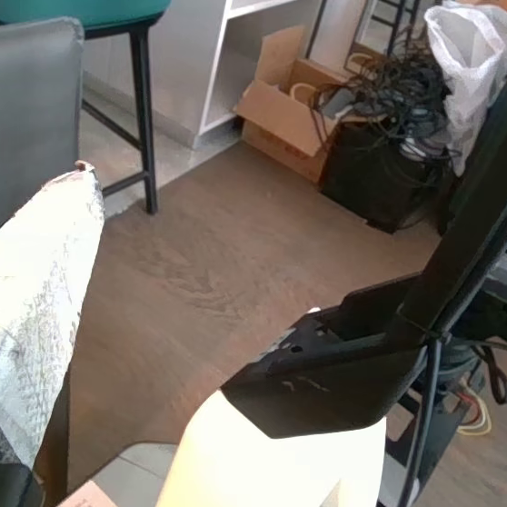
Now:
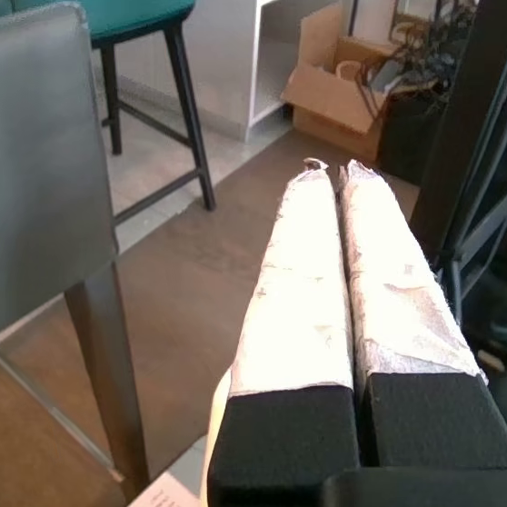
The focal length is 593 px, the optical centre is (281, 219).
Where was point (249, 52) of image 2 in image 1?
[209, 61]
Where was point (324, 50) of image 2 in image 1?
[281, 69]
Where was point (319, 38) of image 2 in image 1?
[278, 57]
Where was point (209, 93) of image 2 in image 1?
[164, 96]
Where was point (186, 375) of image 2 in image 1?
[112, 379]
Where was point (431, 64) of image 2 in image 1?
[382, 99]
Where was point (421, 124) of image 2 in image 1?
[366, 156]
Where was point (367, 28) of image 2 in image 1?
[324, 53]
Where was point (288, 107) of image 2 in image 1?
[239, 120]
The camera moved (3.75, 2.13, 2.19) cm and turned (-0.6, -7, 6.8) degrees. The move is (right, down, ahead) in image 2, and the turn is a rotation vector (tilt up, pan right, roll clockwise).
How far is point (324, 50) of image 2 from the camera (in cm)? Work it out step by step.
Same point in image 1: (281, 69)
Lens distortion: small
Corrected for the turn = (281, 69) rotated by (0.6, 7, -6.8) degrees = (335, 58)
Disparity in x = 335 - 324 = 11 px
Pixels from centre = 335 - 281 = 54 px
Depth = (focal length * move right - pixels from centre * move ahead) / disparity = (593 * 3.75 - 54 * 2.19) / 11 = (2223.75 - 118.26) / 11 = 2105.49 / 11 = 191.4 cm
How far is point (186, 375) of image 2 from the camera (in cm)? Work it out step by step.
Same point in image 1: (112, 379)
Lens distortion: small
Corrected for the turn = (112, 379) rotated by (0.6, 7, -6.8) degrees = (207, 383)
Disparity in x = 207 - 186 = 21 px
Pixels from centre = 207 - 281 = -74 px
Depth = (focal length * move right - pixels from centre * move ahead) / disparity = (593 * 3.75 - (-74) * 2.19) / 21 = (2223.75 - (-162.06)) / 21 = 2385.81 / 21 = 113.6 cm
